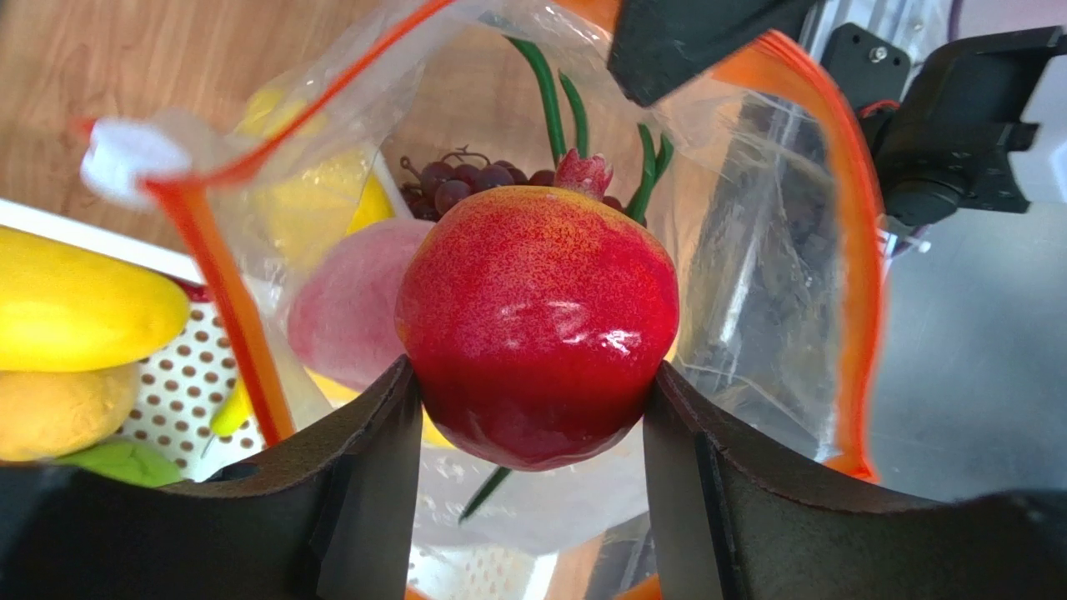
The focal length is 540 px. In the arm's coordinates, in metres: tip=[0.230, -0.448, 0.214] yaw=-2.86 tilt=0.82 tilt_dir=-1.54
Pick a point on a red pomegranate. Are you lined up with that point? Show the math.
Red pomegranate: at (538, 319)
Going straight down, the gripper lands at: (538, 373)
Offset right in the image ≈ -0.009 m
Offset up in the image ≈ 0.019 m
Image right, in the arm's axes = (cos(yaw), sin(yaw)) = (cos(-2.86), sin(-2.86)) = (-0.961, -0.278)
Image up, in the arm's axes = (-sin(yaw), cos(yaw)) = (0.278, -0.961)
Move = offset right × image right + offset up × image up = -0.009 × (-0.961, -0.278) + 0.019 × (0.278, -0.961) = (0.014, -0.016) m
New position = tip + move = (0.230, -0.448) + (0.014, -0.016) = (0.244, -0.464) m
Length of the move = √(0.014² + (-0.016)²) = 0.021 m
Lined up (within 0.02 m)? 0.021 ≥ 0.02, so no
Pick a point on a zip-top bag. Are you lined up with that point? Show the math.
Zip-top bag: at (751, 250)
Going straight down, the gripper lands at: (538, 373)
Offset right in the image ≈ 0.210 m
Offset up in the image ≈ 0.038 m
Image right, in the arm's axes = (cos(yaw), sin(yaw)) = (cos(-2.86), sin(-2.86)) = (-0.961, -0.278)
Image up, in the arm's axes = (-sin(yaw), cos(yaw)) = (0.278, -0.961)
Move = offset right × image right + offset up × image up = 0.210 × (-0.961, -0.278) + 0.038 × (0.278, -0.961) = (-0.191, -0.095) m
New position = tip + move = (0.230, -0.448) + (-0.191, -0.095) = (0.039, -0.543) m
Length of the move = √((-0.191)² + (-0.095)²) = 0.213 m
Lined up (within 0.02 m)? 0.213 ≥ 0.02, so no
